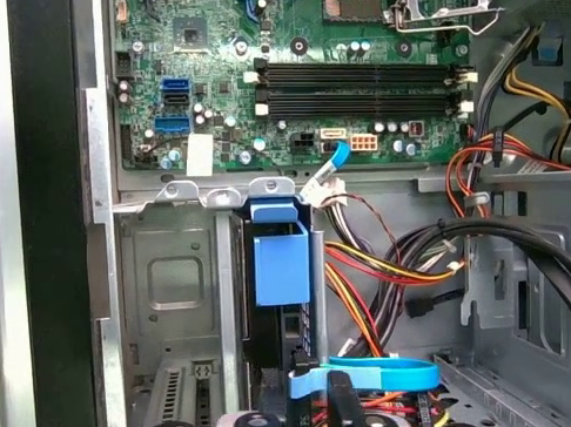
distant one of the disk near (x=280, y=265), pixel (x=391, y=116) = Pixel (x=391, y=116).
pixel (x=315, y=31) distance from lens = 31.4 centimeters.
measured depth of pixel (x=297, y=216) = 17.9 centimeters.
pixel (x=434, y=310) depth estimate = 35.4 centimeters.
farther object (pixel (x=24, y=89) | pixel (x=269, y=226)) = Pixel (x=269, y=226).
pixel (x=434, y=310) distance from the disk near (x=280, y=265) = 22.0 centimeters.
